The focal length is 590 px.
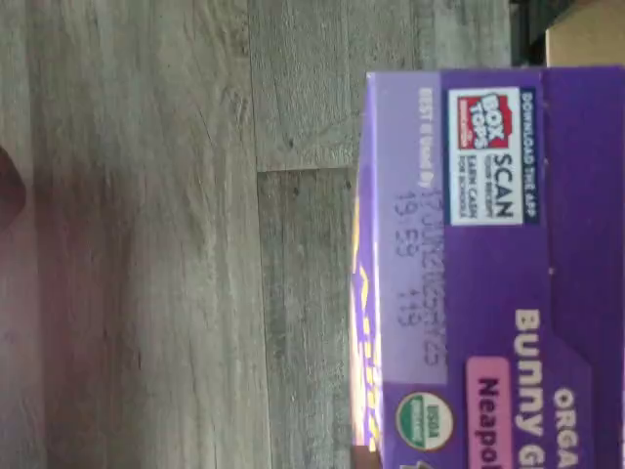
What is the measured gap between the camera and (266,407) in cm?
51.5

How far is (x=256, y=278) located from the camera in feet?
1.69

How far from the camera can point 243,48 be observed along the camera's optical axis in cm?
51.6

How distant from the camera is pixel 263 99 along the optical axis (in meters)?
0.52

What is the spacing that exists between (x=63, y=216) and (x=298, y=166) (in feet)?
0.69

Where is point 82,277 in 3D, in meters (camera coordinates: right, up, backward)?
(-0.208, -0.028, -0.517)

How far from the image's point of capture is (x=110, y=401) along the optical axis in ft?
1.69

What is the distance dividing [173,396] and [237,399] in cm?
5.6

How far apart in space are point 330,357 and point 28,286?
0.887 ft

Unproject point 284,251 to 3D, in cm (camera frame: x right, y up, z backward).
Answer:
(-3.2, -0.6, -51.6)

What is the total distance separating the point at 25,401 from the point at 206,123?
0.29 m

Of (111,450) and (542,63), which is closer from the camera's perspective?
(542,63)

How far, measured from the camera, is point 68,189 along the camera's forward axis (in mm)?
518

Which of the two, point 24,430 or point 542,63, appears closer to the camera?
point 542,63

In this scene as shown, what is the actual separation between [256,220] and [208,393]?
157 mm

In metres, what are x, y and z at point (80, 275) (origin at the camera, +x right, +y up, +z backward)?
(-0.210, -0.026, -0.517)

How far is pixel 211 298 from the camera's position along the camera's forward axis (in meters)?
0.52

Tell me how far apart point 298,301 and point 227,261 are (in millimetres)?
72

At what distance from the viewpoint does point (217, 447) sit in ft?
1.69

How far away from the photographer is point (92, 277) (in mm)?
517

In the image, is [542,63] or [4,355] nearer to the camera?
[542,63]
